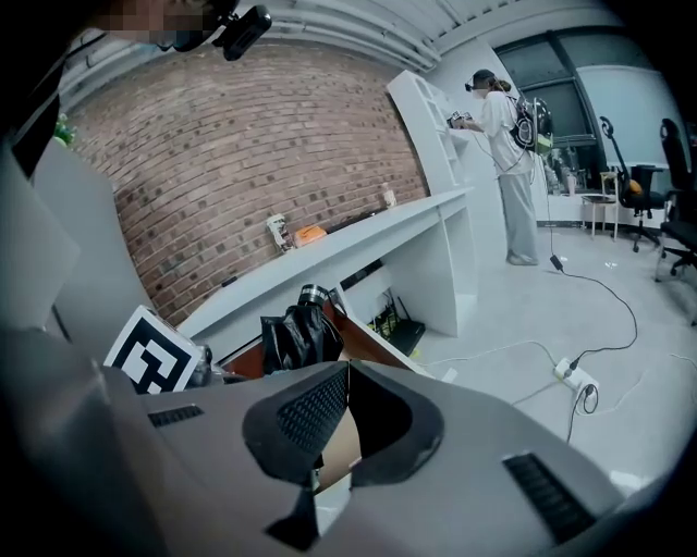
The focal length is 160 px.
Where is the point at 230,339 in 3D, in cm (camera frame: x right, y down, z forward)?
(-21.7, 10.9, 25.3)

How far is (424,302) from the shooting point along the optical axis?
86.9 centimetres

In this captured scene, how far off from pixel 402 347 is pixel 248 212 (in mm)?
1077

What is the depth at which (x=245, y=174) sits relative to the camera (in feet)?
2.146

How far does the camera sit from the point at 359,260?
0.397m

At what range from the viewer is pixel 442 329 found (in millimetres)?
842

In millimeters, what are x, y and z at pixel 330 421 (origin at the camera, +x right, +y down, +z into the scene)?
(-12, 87, 82)

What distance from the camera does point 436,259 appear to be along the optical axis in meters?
0.685

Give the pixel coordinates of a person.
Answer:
[508, 163]

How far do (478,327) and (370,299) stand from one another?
642 millimetres

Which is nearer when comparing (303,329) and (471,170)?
(303,329)

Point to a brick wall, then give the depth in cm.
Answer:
(240,141), 60.1 cm

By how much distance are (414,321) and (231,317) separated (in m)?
0.990

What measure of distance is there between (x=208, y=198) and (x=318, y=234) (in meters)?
0.567

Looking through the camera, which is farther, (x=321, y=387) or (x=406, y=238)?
(x=406, y=238)

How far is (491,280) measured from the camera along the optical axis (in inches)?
40.10

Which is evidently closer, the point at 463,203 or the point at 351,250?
the point at 351,250

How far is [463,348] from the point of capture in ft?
2.336

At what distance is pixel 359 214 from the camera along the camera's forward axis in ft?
3.351
